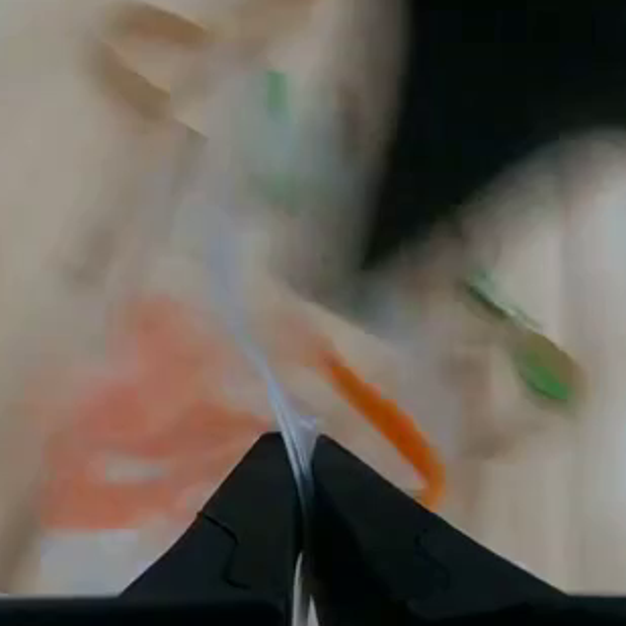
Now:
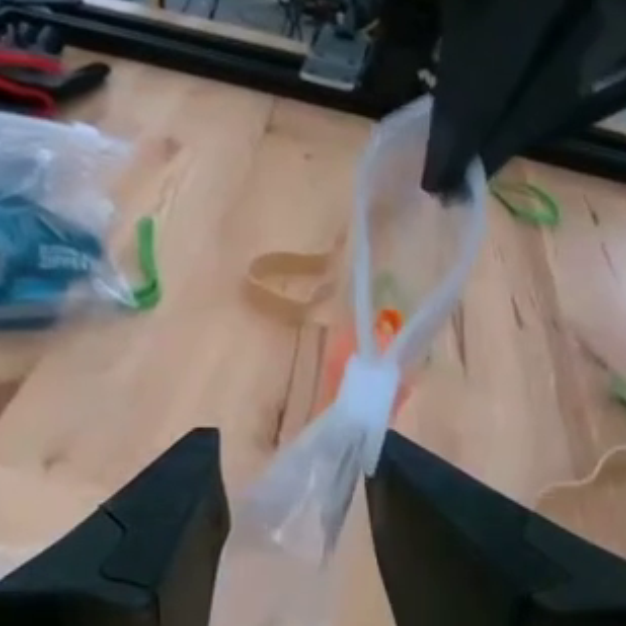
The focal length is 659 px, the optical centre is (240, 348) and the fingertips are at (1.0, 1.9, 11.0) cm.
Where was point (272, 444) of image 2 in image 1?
[90, 279]
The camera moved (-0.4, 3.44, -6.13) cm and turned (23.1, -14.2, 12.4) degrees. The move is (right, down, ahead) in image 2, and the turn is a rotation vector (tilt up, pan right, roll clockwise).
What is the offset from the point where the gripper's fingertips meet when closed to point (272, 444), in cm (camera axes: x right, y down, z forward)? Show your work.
In image 1: (90, 279)
Lens distortion: small
Without the rotation = (90, 279) rotated by (-23.1, 14.2, -12.4) degrees = (272, 566)
Disparity in y = 566 - 444 = 122 px
Pixels from centre = 566 - 348 = 218 px
Depth = (focal length * move down - pixels from centre * move ahead) / disparity = (659 * 3.44 - 218 * (-6.13)) / 122 = (2266.96 - (-1336.34)) / 122 = 3603.3 / 122 = 29.5 cm
Right of the camera = (x - centre x) * depth / focal length = (272 - 240) * 29.5 / 659 = 1.4 cm
Down from the camera = (y - centre y) * depth / focal length = (444 - 348) * 29.5 / 659 = 4.3 cm
From the fingertips = (right, down, depth) - fingertips = (1.4, 4.3, 29.5) - (1.0, 1.9, 11.0) = (0.4, 2.4, 18.5) cm
Would the fingertips close on that exact spot? no
